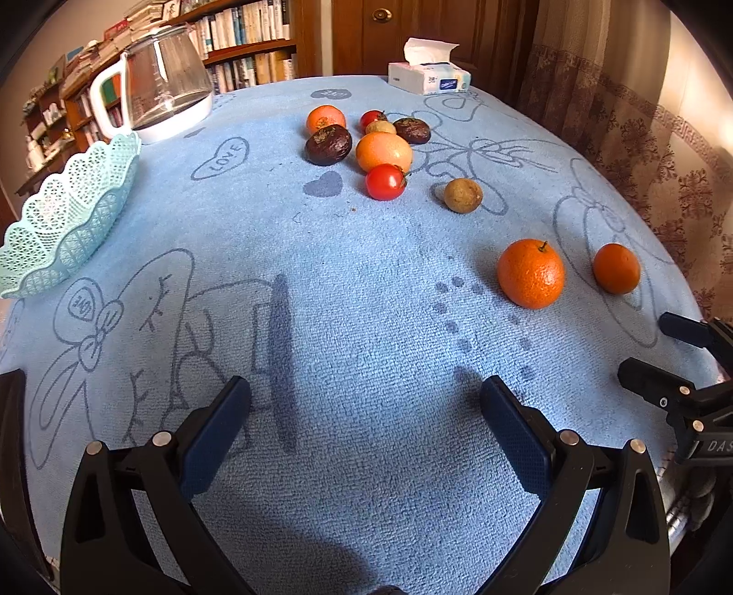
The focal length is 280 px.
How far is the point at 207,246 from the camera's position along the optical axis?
16.1 centimetres

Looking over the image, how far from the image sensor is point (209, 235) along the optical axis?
0.167 meters

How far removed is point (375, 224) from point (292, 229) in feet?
0.173

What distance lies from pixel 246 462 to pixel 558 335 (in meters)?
0.163

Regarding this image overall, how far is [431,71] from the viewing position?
340mm

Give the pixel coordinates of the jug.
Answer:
(161,83)

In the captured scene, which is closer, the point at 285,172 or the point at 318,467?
the point at 318,467

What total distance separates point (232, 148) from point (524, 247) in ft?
0.920

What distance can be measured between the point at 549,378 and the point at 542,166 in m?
0.263

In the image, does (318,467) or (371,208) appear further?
(371,208)

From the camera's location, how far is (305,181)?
20.4 cm

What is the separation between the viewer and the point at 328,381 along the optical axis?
113 mm

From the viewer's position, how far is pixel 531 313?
0.451 feet

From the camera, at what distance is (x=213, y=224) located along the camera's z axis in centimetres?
17.3

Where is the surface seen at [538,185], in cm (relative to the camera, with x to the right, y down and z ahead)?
(17.0, -11.2, 22.1)

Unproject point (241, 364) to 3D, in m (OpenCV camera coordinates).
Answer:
(-0.055, 0.029, 0.116)

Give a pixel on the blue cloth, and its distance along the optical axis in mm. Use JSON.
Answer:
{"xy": [358, 284], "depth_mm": 145}

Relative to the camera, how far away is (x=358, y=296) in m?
0.141
